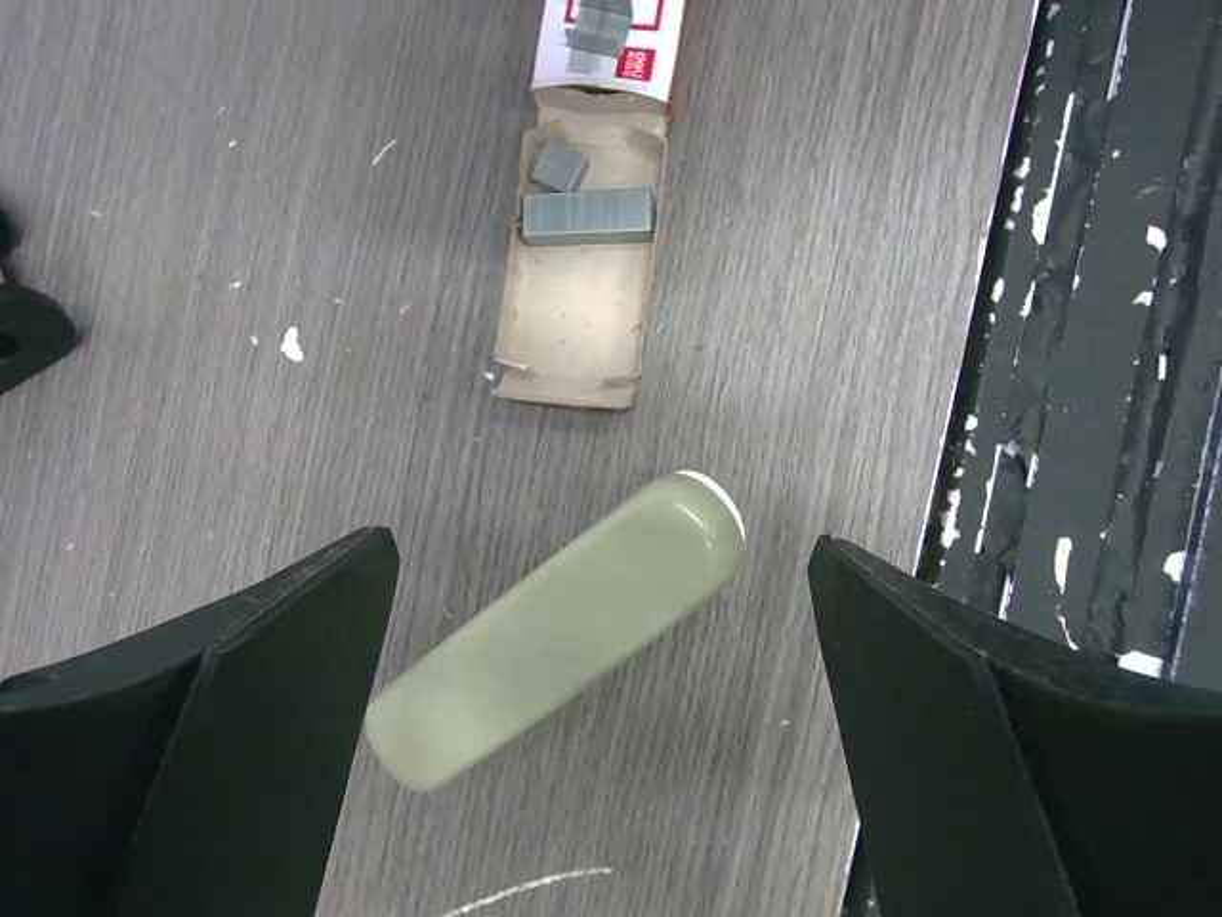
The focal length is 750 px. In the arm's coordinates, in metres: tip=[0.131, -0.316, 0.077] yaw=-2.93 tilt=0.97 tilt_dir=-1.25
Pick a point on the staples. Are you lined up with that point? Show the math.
Staples: pixel (589, 214)
Where the gripper would land, going straight down: (607, 545)
Error right in the image ≈ -0.012 m
Error up in the image ≈ 0.090 m
Image right, in the arm's axes = (cos(yaw), sin(yaw)) = (cos(-2.93), sin(-2.93)) = (-0.978, -0.210)
Image up, in the arm's axes = (-sin(yaw), cos(yaw)) = (0.210, -0.978)
Move = error right × image right + error up × image up = -0.012 × (-0.978, -0.210) + 0.090 × (0.210, -0.978) = (0.031, -0.086) m
New position = tip + move = (0.131, -0.316) + (0.031, -0.086) = (0.162, -0.402) m
Distance to move = √(0.031² + (-0.086)²) = 0.091 m
Lined up (within 0.02 m)? 0.091 ≥ 0.02, so no
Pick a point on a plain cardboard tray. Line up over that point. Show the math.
Plain cardboard tray: pixel (573, 325)
Where the gripper would land, going straight down: (607, 545)
Error right in the image ≈ -0.018 m
Error up in the image ≈ 0.061 m
Image right, in the arm's axes = (cos(yaw), sin(yaw)) = (cos(-2.93), sin(-2.93)) = (-0.978, -0.210)
Image up, in the arm's axes = (-sin(yaw), cos(yaw)) = (0.210, -0.978)
Move = error right × image right + error up × image up = -0.018 × (-0.978, -0.210) + 0.061 × (0.210, -0.978) = (0.030, -0.056) m
New position = tip + move = (0.131, -0.316) + (0.030, -0.056) = (0.161, -0.372) m
Distance to move = √(0.030² + (-0.056)²) = 0.064 m
Lined up already (within 0.02 m)? 0.064 ≥ 0.02, so no
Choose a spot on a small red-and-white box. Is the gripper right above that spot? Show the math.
Small red-and-white box: pixel (608, 39)
Where the gripper would land, going straight down: (607, 545)
Error right in the image ≈ -0.006 m
Error up in the image ≈ 0.136 m
Image right, in the arm's axes = (cos(yaw), sin(yaw)) = (cos(-2.93), sin(-2.93)) = (-0.978, -0.210)
Image up, in the arm's axes = (-sin(yaw), cos(yaw)) = (0.210, -0.978)
Move = error right × image right + error up × image up = -0.006 × (-0.978, -0.210) + 0.136 × (0.210, -0.978) = (0.034, -0.132) m
New position = tip + move = (0.131, -0.316) + (0.034, -0.132) = (0.165, -0.448) m
Distance to move = √(0.034² + (-0.132)²) = 0.136 m
Lined up (within 0.02 m)? 0.136 ≥ 0.02, so no
